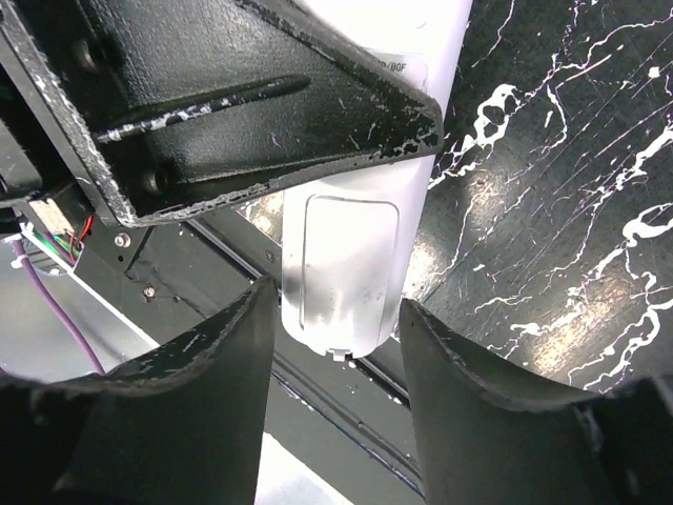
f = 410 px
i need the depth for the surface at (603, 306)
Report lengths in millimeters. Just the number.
300

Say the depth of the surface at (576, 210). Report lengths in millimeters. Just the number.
289

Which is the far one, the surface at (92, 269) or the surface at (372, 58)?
surface at (92, 269)

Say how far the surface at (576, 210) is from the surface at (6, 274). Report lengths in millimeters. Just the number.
545

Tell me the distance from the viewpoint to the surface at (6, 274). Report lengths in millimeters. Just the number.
434

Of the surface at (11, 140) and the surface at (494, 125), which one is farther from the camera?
surface at (494, 125)

